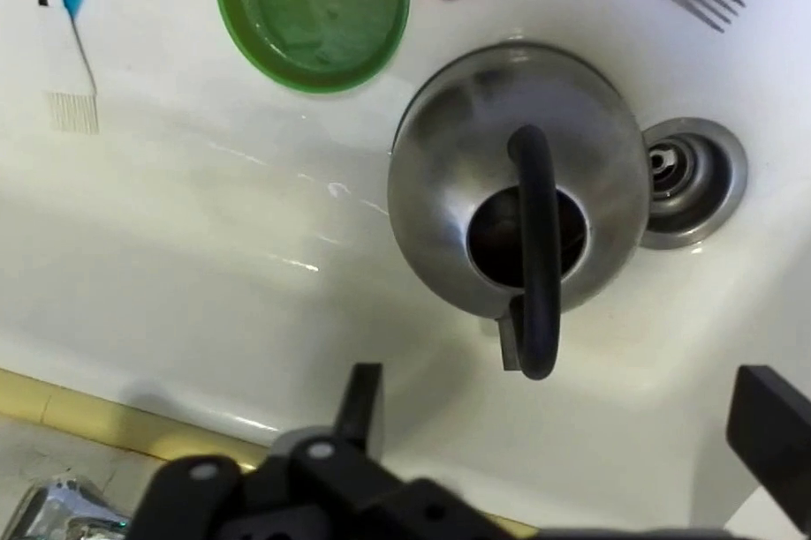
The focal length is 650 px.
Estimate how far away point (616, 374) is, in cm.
60.6
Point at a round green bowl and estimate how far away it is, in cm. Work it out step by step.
Location: (320, 42)
Edge pixels: (238, 46), (397, 46)
Apparent size = 397 − 238 = 159 px
Actual size ≈ 11.0 cm
Distance from the camera = focal length × actual size ÷ apparent size = 650 × 11.0 ÷ 159 = 45.0 cm
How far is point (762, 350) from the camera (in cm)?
52.3
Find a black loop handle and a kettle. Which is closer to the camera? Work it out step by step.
Black loop handle: pixel (536, 307), depth ≈ 34.2 cm
Kettle: pixel (488, 148), depth ≈ 41.3 cm
Comparison: 34.2 < 41.3
Answer: black loop handle
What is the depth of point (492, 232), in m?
0.422
